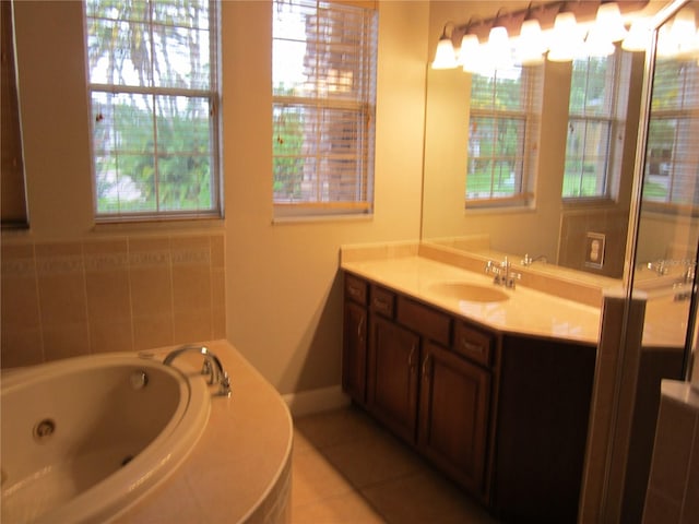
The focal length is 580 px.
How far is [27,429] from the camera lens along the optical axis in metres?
2.28

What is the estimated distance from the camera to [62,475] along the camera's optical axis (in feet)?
7.58

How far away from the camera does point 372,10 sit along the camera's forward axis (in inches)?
122

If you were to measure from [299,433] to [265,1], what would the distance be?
2166 mm

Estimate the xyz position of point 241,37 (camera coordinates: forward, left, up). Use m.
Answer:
(2.77, 0.51, 1.06)

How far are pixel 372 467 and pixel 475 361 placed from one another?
2.72 feet

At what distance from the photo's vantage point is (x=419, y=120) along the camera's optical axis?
3.34 m

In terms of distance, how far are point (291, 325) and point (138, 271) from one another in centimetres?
87

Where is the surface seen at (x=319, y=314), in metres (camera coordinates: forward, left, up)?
(3.25, 0.17, -0.29)

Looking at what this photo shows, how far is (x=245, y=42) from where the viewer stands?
278cm

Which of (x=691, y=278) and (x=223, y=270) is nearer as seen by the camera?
(x=691, y=278)

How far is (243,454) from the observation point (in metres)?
1.83

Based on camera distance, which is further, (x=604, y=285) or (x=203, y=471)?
(x=604, y=285)

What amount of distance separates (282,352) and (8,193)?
1505 millimetres

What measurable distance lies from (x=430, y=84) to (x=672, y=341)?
2.29m

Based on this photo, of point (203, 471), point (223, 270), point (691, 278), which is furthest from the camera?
point (223, 270)

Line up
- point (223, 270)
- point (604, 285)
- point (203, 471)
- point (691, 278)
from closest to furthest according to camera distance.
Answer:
point (691, 278) < point (203, 471) < point (604, 285) < point (223, 270)

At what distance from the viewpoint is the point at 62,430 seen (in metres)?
2.38

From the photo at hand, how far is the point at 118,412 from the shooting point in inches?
97.2

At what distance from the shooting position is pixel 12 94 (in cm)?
237

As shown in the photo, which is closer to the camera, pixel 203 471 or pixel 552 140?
pixel 203 471

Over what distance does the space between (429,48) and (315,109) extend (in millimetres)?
794

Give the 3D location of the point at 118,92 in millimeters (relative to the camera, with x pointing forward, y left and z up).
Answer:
(2574, 1017, 748)
